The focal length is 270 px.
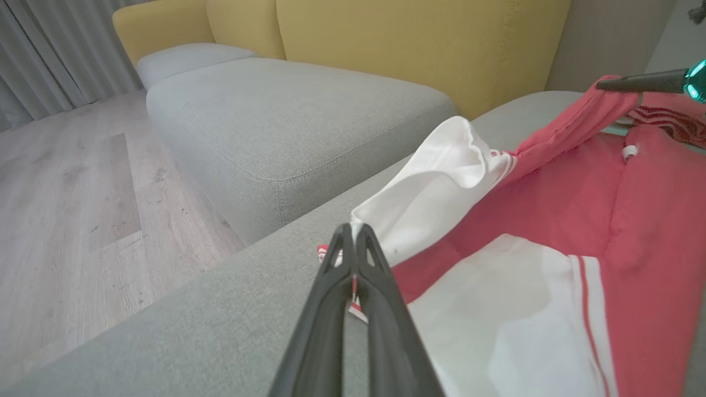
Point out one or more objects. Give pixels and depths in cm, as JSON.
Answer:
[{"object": "yellow backrest", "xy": [413, 43], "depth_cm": 73.3}]

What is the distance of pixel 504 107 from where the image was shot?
52.1 cm

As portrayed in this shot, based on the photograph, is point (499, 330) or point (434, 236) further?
point (499, 330)

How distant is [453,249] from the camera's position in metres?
0.222

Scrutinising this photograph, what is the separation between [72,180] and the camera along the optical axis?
1239 mm

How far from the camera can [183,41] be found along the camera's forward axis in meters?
2.013

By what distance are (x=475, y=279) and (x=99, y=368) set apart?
0.292 meters

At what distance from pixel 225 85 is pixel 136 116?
165.7cm

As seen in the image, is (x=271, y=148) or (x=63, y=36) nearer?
(x=271, y=148)

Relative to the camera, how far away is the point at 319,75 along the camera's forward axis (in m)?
0.793

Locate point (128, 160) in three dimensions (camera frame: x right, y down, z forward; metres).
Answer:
(-1.140, -0.254, 1.337)

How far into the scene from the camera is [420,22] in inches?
27.29

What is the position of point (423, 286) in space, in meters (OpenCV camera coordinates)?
(0.053, 0.057, 0.199)

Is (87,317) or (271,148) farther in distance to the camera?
(87,317)

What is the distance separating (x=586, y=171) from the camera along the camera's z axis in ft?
0.928

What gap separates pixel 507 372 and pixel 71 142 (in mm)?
2454

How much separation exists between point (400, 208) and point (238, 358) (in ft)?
0.501

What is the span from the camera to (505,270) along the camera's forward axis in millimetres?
199
